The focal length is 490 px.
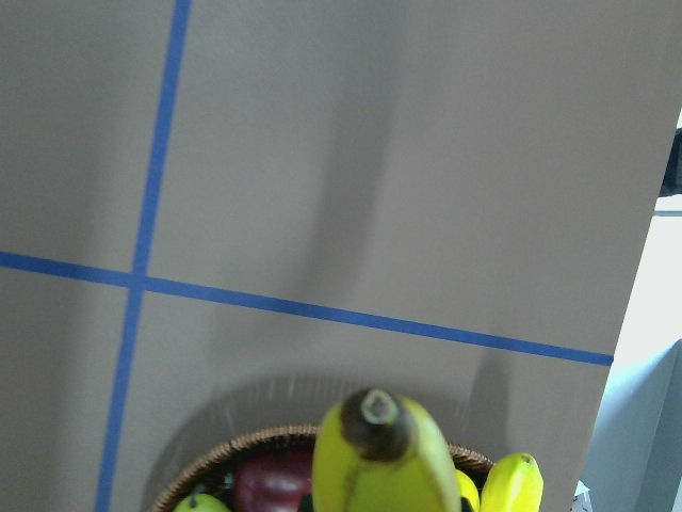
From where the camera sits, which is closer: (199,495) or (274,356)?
(199,495)

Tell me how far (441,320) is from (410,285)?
0.134 ft

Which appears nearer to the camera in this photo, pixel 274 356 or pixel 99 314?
pixel 99 314

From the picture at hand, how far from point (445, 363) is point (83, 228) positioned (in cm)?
29.0

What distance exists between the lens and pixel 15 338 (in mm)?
329

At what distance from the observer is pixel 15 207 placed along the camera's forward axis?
31.8cm

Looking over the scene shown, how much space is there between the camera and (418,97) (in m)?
0.366

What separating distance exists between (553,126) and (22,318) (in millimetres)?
416

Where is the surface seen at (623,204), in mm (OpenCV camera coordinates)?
(241, -43, 419)

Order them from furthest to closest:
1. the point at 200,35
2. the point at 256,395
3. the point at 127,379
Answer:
the point at 256,395
the point at 127,379
the point at 200,35

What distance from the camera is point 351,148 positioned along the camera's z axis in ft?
1.184

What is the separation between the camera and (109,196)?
0.329 m

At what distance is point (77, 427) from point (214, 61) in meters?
0.272

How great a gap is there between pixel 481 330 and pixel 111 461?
11.82 inches

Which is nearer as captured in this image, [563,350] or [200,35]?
[200,35]

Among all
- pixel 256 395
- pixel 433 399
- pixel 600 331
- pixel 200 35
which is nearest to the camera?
pixel 200 35

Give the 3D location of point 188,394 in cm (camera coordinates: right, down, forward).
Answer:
(-11.2, 10.3, 36.1)

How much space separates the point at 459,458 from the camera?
0.371 metres

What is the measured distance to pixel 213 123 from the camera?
33.7cm

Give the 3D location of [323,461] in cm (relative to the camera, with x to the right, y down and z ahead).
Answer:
(-0.5, 5.9, 14.1)

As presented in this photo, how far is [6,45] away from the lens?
0.995ft

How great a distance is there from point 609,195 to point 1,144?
45.4 cm

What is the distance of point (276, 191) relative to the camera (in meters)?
0.353
